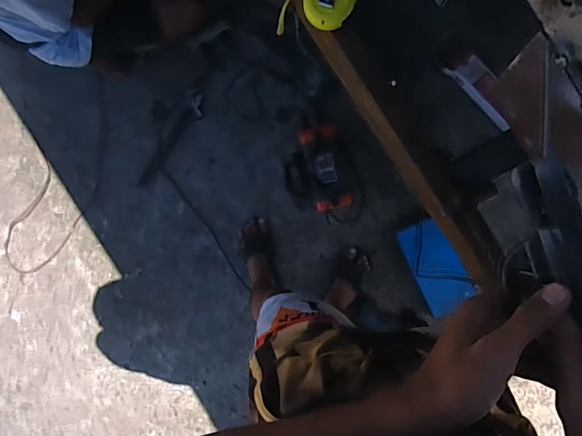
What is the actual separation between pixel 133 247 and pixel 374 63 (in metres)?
0.987

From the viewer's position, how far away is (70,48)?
1.054m

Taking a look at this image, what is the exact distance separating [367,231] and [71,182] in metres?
1.002

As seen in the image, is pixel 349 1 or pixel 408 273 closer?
pixel 349 1

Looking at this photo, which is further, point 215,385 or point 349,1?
point 215,385

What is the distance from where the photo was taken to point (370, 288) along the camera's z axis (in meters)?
1.321

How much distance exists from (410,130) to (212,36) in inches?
26.28

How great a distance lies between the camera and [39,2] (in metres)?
0.811

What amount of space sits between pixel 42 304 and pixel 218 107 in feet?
3.099

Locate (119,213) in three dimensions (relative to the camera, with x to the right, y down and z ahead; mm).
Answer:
(-565, -15, 1369)

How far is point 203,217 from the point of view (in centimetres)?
134.3

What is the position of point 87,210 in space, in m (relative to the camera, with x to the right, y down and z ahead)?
(-0.688, -0.027, 1.406)

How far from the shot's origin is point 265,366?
0.521 metres

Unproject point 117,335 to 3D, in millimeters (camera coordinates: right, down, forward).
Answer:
(-604, 410, 1451)

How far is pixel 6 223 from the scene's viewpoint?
144.5 centimetres

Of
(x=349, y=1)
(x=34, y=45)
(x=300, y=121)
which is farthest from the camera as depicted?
(x=300, y=121)

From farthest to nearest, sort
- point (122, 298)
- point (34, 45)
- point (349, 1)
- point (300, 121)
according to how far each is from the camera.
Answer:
point (122, 298) → point (300, 121) → point (34, 45) → point (349, 1)

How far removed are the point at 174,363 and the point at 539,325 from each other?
1348 mm

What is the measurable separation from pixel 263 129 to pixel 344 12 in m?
0.737

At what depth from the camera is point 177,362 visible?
141.0 centimetres

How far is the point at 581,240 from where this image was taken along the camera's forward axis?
25.0 centimetres

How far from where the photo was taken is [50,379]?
150.7 centimetres

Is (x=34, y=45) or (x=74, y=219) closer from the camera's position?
(x=34, y=45)
